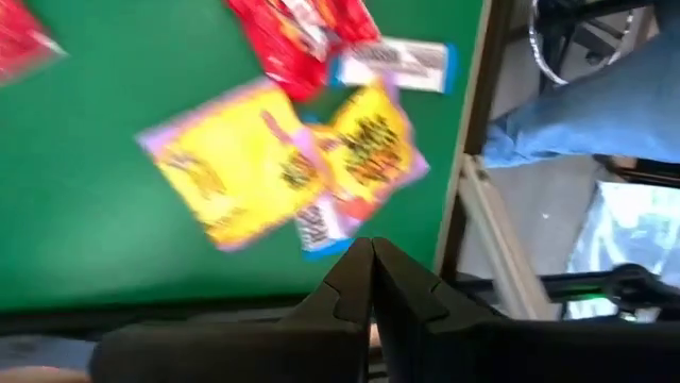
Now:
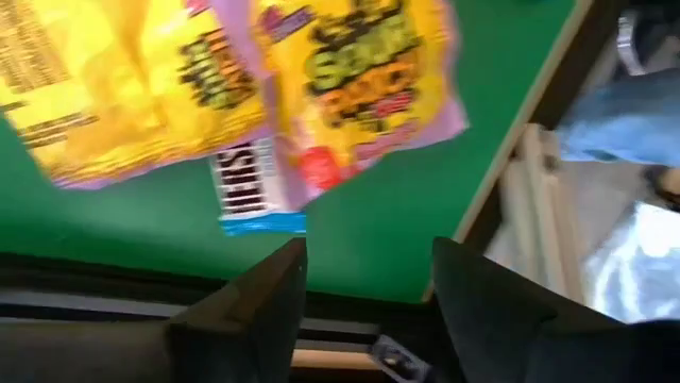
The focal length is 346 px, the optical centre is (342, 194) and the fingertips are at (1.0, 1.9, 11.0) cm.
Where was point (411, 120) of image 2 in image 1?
[399, 171]
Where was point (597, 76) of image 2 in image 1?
[498, 106]
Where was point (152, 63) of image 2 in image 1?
[267, 174]
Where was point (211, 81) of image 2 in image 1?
[297, 176]
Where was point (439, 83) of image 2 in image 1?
[408, 150]
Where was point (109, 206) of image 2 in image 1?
[251, 257]
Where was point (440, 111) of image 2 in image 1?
[412, 163]
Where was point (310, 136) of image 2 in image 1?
[349, 192]
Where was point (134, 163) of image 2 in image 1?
[262, 228]
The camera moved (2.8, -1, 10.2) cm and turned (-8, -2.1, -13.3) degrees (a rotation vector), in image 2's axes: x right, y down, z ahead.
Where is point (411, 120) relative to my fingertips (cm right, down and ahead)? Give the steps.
Match in image 1: (399, 171)
Lens distortion: small, but the point shifts too little to triangulate reliably
Estimated depth ≈ 12.3 cm
Right of the camera = (x − centre x) × depth ÷ focal length = (411 − 342) × 12.3 ÷ 346 = 2.5 cm
Down from the camera = (y − centre y) × depth ÷ focal length = (120 − 194) × 12.3 ÷ 346 = -2.6 cm
Offset = (right, down, depth) − fingertips = (2.5, -2.6, 12.3) − (1.0, 1.9, 11.0) = (1.5, -4.5, 1.3) cm
Would the fingertips close on that exact spot? no
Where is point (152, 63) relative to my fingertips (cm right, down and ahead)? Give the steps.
Match in image 1: (267, 174)
Lens distortion: small
Without the rotation = (267, 174) rotated by (8, 2.1, 13.3) degrees = (291, 110)
Parallax in x = 291 − 152 = 139 px
Pixels from centre = 291 − 342 = -51 px
Depth = (focal length × move right − pixels from centre × move ahead) ÷ parallax = (346 × 2.8 − (-51) × 10.2) ÷ 139 = (968.8 − (-520.2)) ÷ 139 = 1489 ÷ 139 = 10.7 cm
Right of the camera = (x − centre x) × depth ÷ focal length = (152 − 342) × 10.7 ÷ 346 = -5.9 cm
Down from the camera = (y − centre y) × depth ÷ focal length = (63 − 194) × 10.7 ÷ 346 = -4.1 cm
Offset = (right, down, depth) − fingertips = (-5.9, -4.1, 10.7) − (1.0, 1.9, 11.0) = (-6.9, -6.0, -0.3) cm
Would the fingertips close on that exact spot? no
